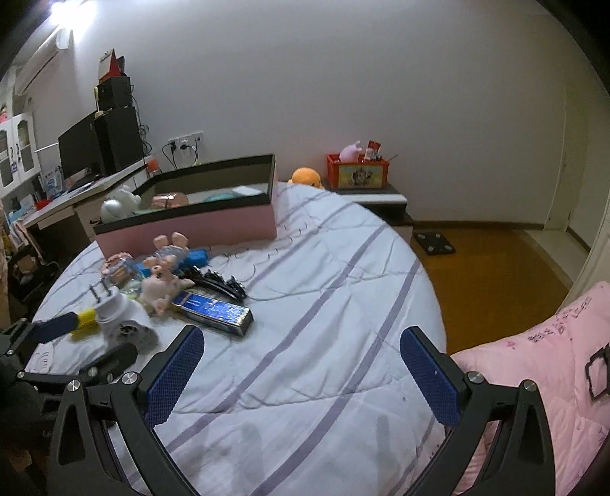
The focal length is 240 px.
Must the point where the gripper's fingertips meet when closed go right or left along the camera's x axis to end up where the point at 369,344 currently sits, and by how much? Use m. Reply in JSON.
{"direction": "right", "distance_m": 0.048}

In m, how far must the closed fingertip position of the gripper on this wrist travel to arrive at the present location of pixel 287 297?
0.072

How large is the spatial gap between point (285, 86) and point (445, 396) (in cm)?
141.1

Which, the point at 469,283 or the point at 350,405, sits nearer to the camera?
the point at 350,405

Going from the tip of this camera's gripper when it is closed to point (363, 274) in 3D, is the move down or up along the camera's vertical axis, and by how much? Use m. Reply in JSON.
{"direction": "up", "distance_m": 0.024}

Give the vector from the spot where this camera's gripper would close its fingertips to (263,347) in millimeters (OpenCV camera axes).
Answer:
(-28, 25, 32)

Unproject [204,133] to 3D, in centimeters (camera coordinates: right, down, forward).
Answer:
(-56.8, -75.5, 115.9)

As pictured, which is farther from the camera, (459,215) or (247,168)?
(459,215)

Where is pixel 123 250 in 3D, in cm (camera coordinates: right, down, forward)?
(-25.4, -1.6, 26.8)

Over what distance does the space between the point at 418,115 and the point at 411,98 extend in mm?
119

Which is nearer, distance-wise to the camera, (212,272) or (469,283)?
(212,272)

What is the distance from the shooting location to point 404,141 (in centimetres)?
124.6

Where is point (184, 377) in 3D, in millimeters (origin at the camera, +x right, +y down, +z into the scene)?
(-50, 50, 84)

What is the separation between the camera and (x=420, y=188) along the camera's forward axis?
1437 millimetres

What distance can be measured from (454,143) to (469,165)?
0.233 m

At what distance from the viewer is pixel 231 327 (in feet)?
0.556

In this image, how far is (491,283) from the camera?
44.05 inches

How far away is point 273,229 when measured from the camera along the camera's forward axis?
27.4 centimetres

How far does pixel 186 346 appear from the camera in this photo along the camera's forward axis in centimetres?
9.0

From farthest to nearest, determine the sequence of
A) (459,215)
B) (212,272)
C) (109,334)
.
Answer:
(459,215) > (212,272) > (109,334)

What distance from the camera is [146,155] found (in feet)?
3.740

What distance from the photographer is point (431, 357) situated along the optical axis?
78 mm

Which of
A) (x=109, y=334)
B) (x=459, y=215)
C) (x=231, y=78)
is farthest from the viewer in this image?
(x=459, y=215)

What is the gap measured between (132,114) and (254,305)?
1479mm

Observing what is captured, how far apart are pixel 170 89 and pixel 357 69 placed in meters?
1.088

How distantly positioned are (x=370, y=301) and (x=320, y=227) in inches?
5.22

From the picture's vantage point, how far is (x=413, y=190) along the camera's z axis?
1445 mm
